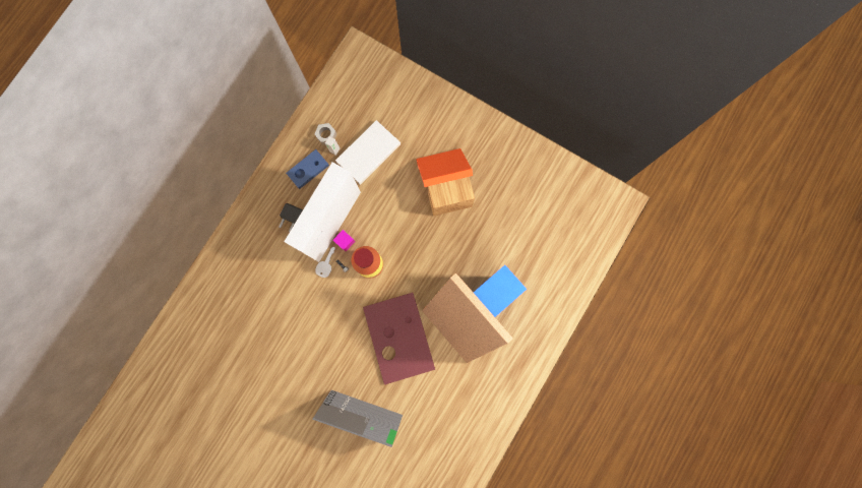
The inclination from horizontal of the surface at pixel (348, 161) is 1°.
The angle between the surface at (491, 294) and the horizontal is 0°.
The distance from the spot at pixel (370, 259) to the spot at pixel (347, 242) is 9.7 centimeters.
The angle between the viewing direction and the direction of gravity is 8°.
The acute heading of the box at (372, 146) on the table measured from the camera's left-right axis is 46°.
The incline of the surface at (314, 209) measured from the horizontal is 0°.
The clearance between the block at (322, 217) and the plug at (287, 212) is 3.1 centimeters.
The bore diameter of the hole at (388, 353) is 2.3 centimeters.
